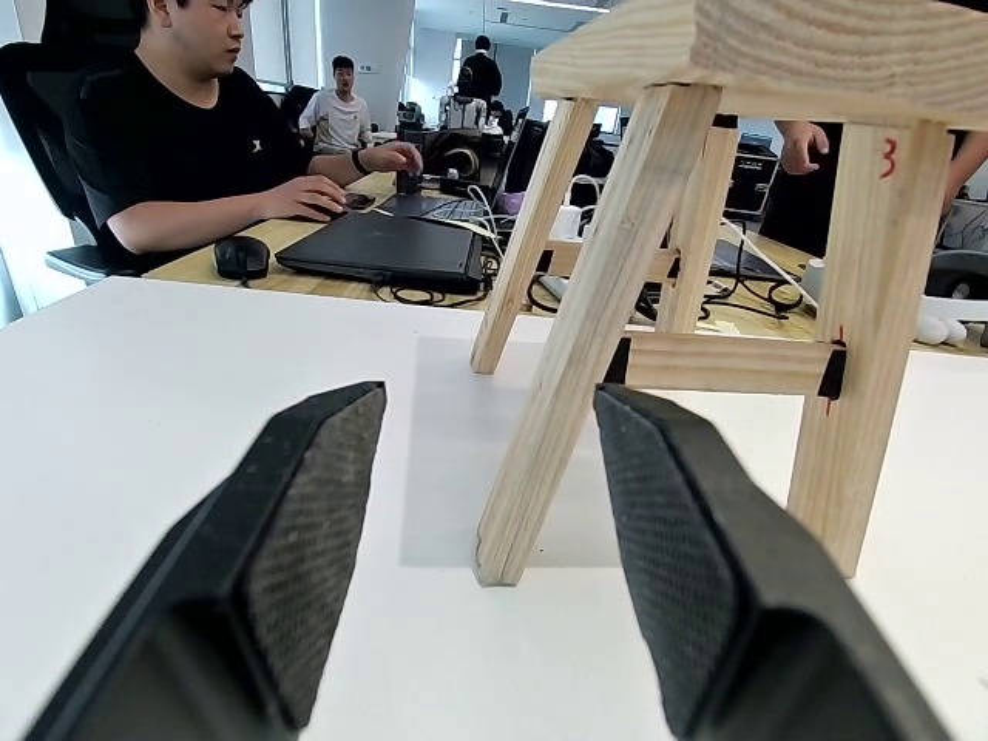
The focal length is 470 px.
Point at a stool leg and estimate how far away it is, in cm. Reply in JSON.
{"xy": [670, 122], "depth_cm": 14.7}
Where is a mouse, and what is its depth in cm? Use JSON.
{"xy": [241, 255], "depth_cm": 54.1}
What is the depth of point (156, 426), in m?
0.286
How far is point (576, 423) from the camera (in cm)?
18.7
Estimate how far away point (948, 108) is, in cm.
14.6
